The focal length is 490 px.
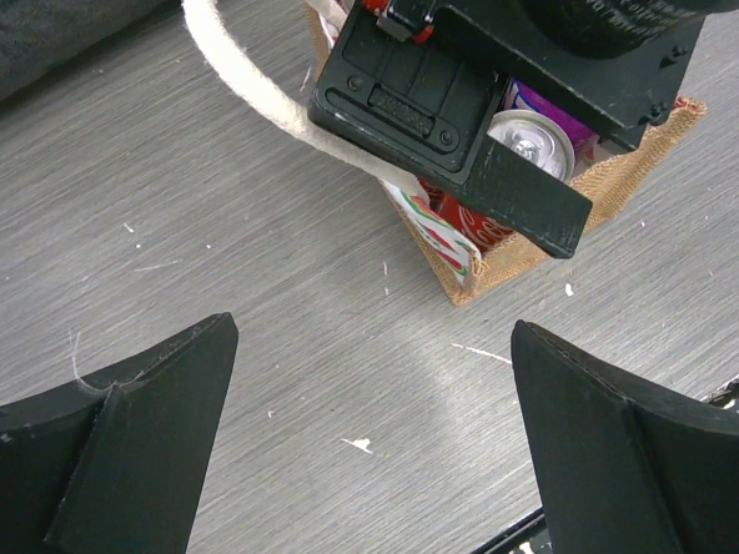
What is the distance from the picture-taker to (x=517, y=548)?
32.9 cm

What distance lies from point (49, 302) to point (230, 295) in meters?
0.142

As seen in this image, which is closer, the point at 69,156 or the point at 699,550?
the point at 699,550

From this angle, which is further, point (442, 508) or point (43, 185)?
point (43, 185)

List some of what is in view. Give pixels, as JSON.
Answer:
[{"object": "bag", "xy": [529, 251]}]

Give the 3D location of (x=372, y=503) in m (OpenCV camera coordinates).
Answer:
(0.002, 0.158, 0.340)

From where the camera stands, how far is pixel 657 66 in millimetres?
141

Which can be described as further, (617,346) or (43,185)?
(43,185)

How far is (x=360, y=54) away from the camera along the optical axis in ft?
0.428

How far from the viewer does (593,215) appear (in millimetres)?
358

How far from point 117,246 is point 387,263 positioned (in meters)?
0.212

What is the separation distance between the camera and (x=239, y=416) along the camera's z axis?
35.5 cm

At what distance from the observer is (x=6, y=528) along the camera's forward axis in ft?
0.208

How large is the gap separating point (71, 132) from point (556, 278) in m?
0.407

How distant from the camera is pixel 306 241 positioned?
0.377 metres

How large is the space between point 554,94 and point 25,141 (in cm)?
43.6

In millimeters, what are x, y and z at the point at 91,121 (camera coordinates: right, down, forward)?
(-231, -129, 405)

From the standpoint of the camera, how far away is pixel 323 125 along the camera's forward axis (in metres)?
0.136
